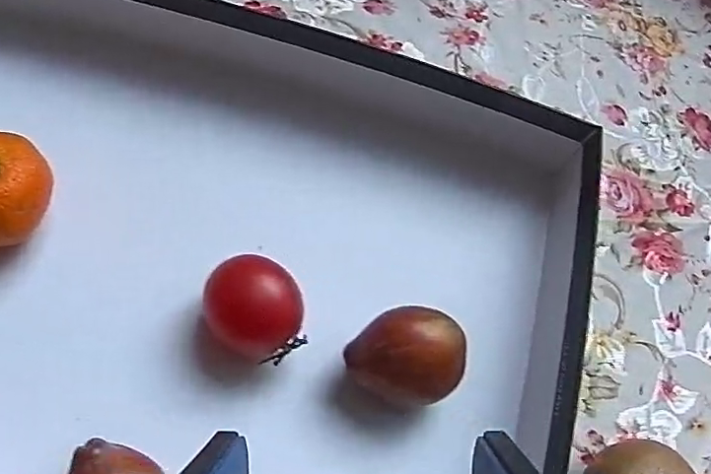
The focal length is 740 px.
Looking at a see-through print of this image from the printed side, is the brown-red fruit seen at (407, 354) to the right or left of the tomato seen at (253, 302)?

right

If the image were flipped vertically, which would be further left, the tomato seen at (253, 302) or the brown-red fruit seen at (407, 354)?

the tomato

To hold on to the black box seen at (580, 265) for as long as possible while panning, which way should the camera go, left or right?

right

